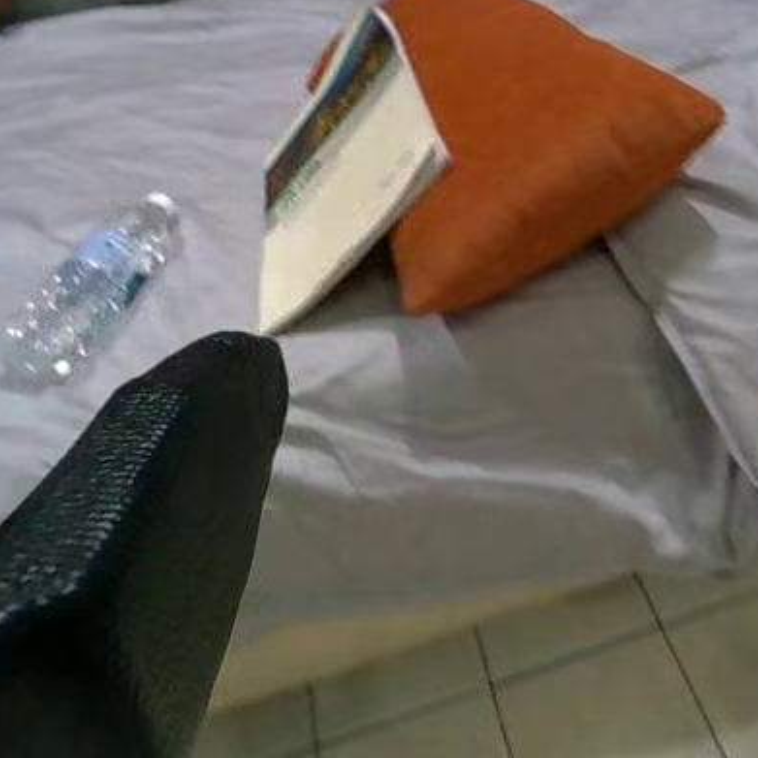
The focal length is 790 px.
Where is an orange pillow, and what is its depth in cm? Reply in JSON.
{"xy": [565, 132], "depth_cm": 49.2}
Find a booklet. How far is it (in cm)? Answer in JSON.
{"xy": [363, 152], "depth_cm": 59.4}
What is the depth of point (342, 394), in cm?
52.5
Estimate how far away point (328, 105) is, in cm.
69.7
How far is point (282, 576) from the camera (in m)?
0.569
